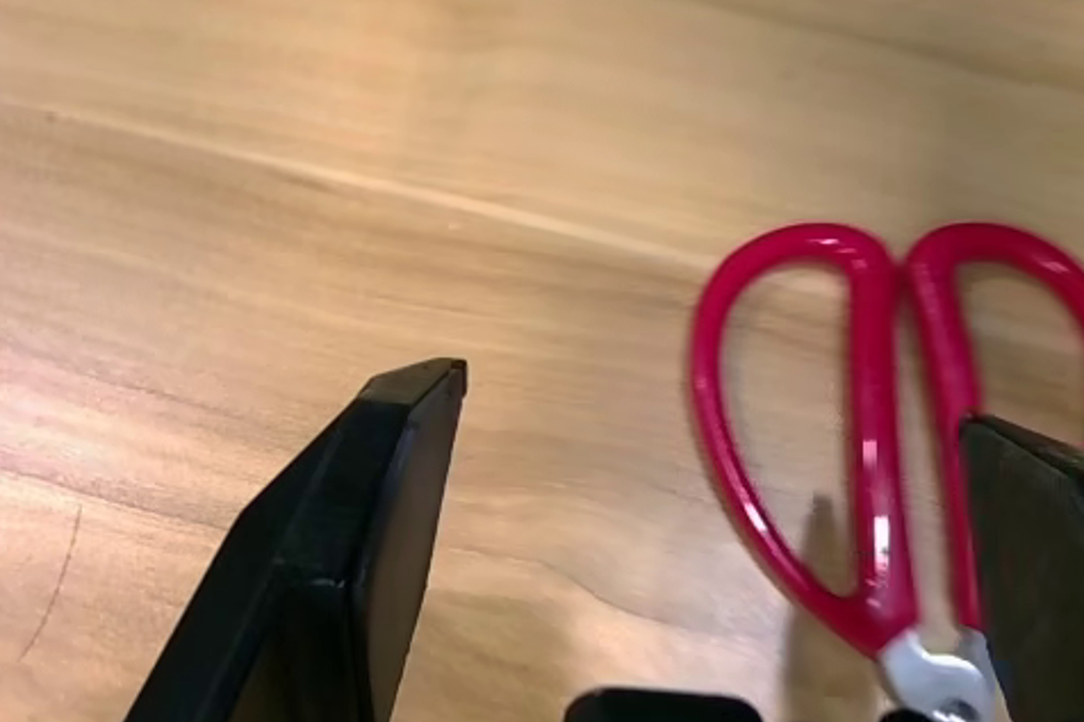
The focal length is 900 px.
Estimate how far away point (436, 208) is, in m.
0.18
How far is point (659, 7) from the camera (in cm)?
19.5
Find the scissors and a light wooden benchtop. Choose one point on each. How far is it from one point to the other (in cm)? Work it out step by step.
Scissors: at (877, 618), depth ≈ 14.8 cm
Light wooden benchtop: at (319, 105), depth ≈ 18.7 cm
Offset across the image ≈ 14.4 cm
Depth offset = 18.7 - 14.8 = 3.9 cm
Distance = √(offset across the image² + depth offset²) = √(14.4² + 3.9²) = 14.9 cm
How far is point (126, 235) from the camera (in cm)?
17.6
